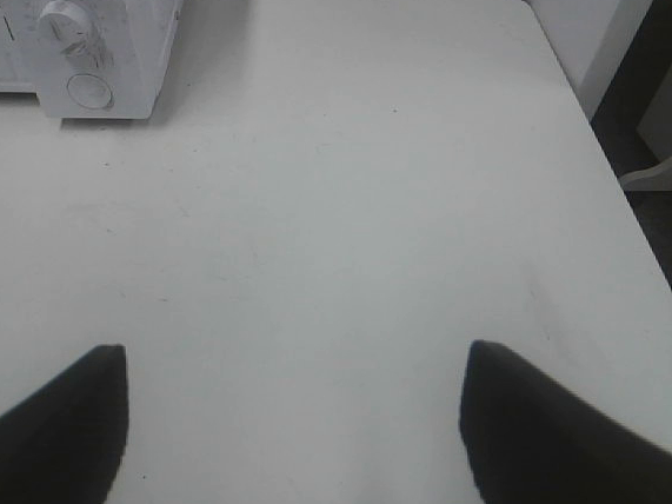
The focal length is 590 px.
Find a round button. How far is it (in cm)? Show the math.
Position in the image: (90, 91)
Edge pixels: (68, 91), (111, 91)
Size in the image = 111 - 68 = 43 px
True size ≈ 3.5 cm
Distance from the camera = focal length × true size / size in the image = 590 × 3.5 / 43 = 48.0 cm
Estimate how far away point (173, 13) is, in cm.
60.4
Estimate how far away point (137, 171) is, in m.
0.50
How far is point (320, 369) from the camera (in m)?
0.39
